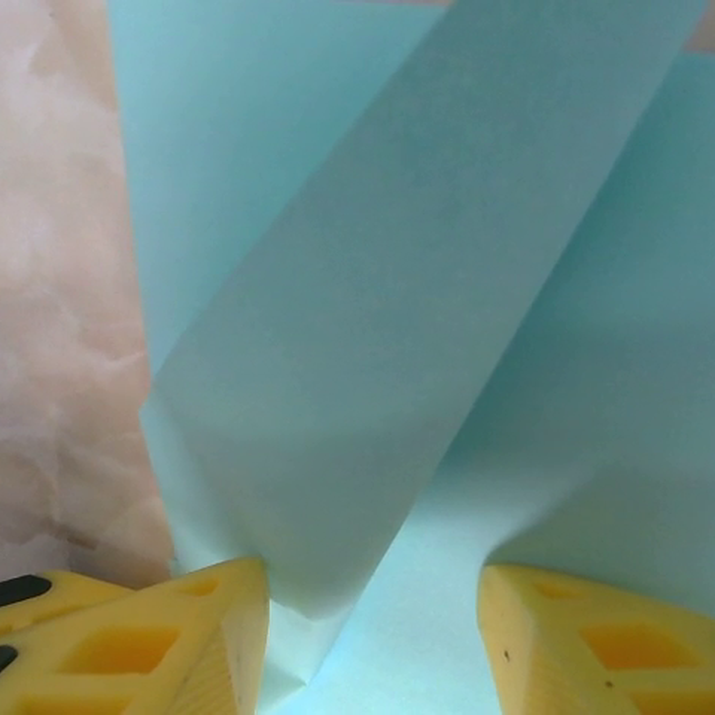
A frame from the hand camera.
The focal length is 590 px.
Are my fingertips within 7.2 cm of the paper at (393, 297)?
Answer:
Yes
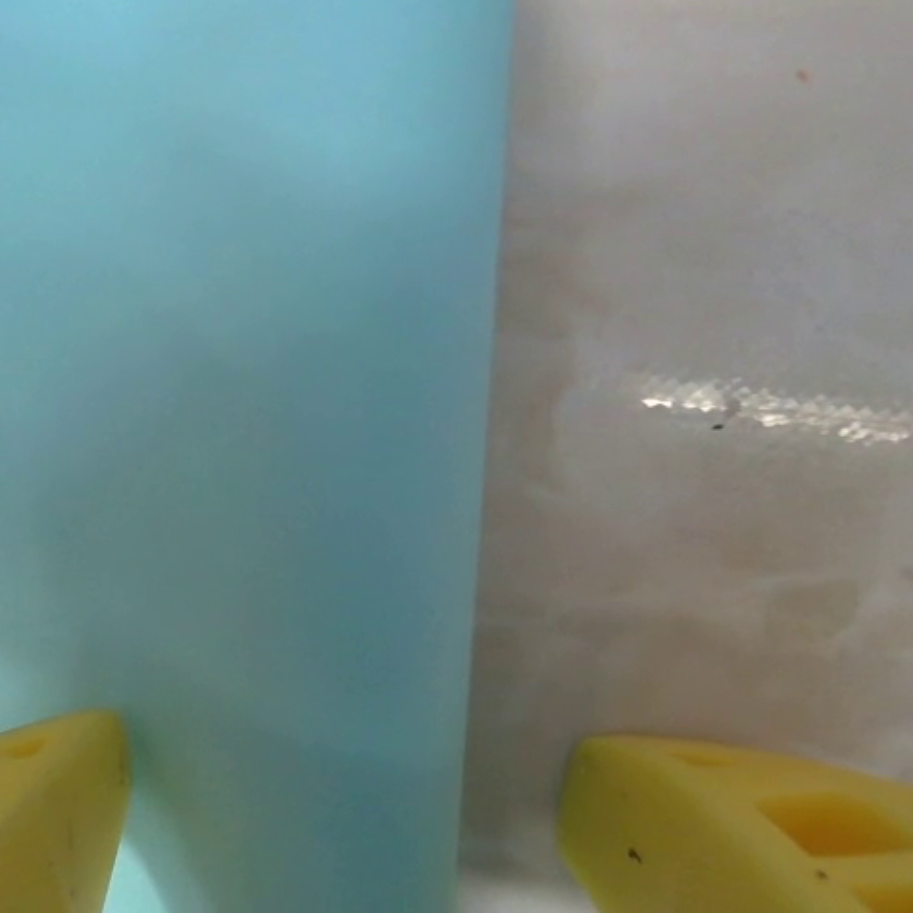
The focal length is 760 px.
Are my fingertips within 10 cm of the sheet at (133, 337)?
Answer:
Yes
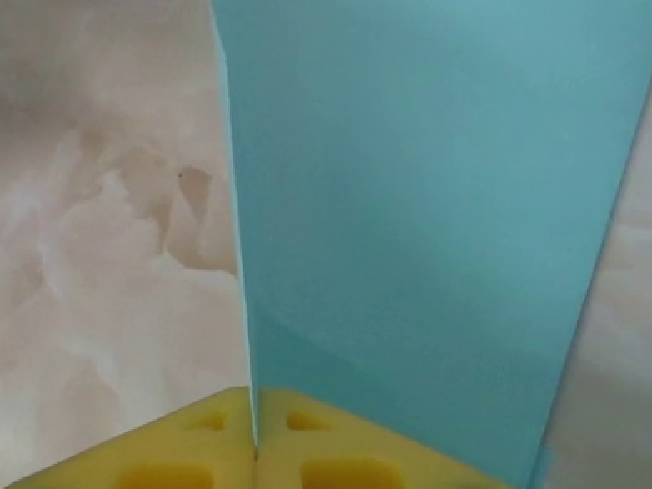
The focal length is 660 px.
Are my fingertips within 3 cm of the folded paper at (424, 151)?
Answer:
No
